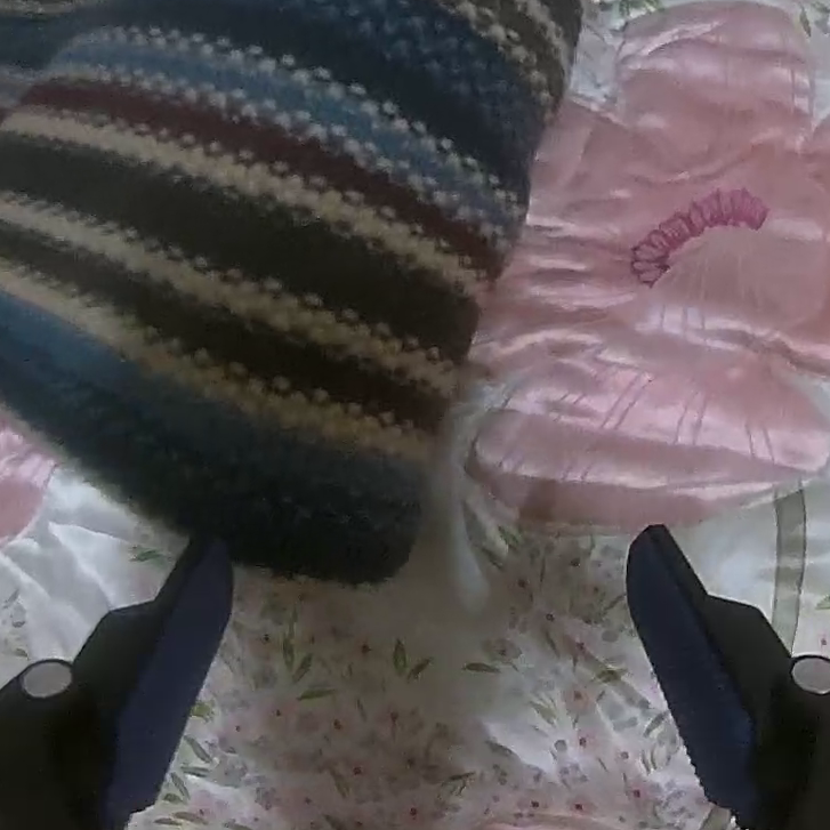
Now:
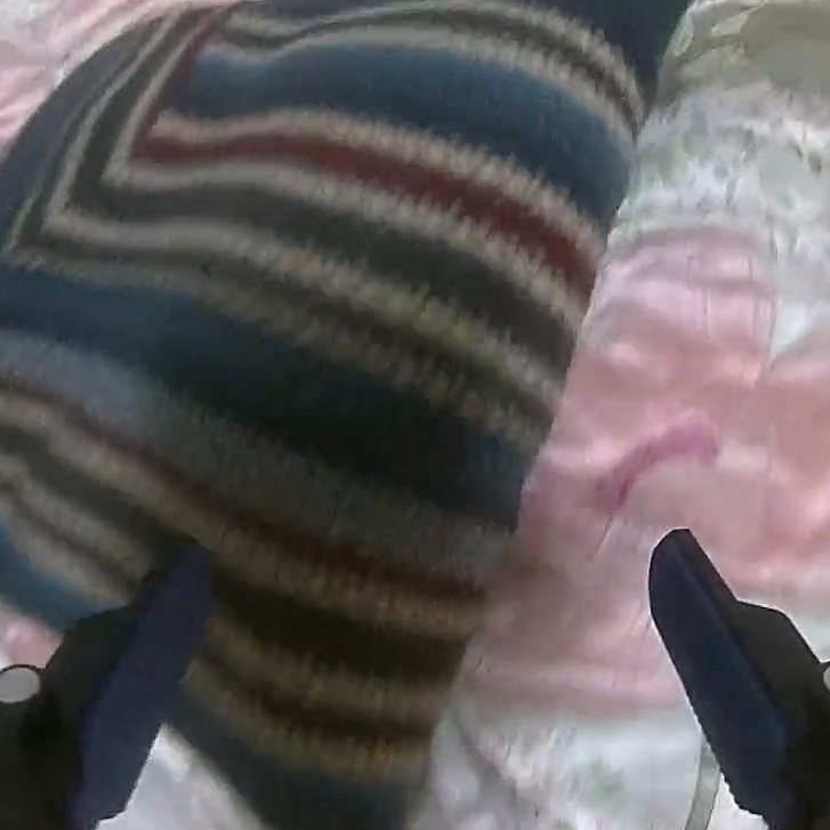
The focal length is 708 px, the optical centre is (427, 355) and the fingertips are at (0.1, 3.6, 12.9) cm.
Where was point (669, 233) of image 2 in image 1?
[694, 7]
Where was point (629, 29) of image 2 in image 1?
out of view
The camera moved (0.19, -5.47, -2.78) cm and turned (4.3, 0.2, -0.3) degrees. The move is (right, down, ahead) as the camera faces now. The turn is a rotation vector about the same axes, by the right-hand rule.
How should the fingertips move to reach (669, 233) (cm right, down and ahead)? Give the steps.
Same point in image 1: (694, 7)
Lens distortion: too large to triangulate
Depth by eye ≈ 23.3 cm
Right of the camera ≈ 8.4 cm
Down from the camera ≈ -4.2 cm
Offset = (right, down, depth) − fingertips = (8.4, -4.2, 23.3) − (0.1, 3.6, 12.9) = (8.3, -7.8, 10.4) cm
Between the fingers? no
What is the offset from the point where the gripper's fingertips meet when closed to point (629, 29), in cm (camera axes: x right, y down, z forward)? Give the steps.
Same point in image 1: out of view, so can't triangulate
Depth by eye ≈ 20.3 cm
Right of the camera ≈ 6.5 cm
Down from the camera ≈ -10.5 cm
Offset = (right, down, depth) − fingertips = (6.5, -10.5, 20.3) − (0.1, 3.6, 12.9) = (6.4, -14.1, 7.4) cm
Between the fingers? no
